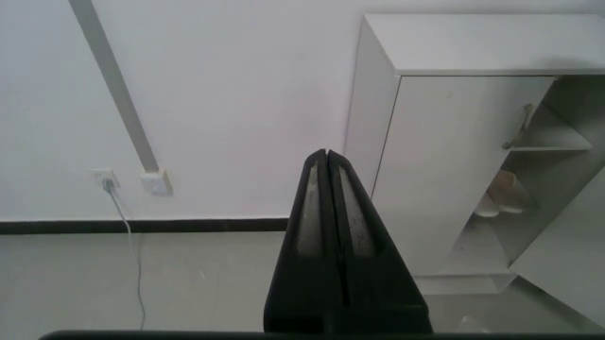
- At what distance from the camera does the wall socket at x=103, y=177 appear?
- approximately 33.8 inches
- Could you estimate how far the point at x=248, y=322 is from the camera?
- approximately 33.4 inches
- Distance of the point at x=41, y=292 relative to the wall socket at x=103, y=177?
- approximately 15.8 inches
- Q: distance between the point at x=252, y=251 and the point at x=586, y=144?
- approximately 34.5 inches
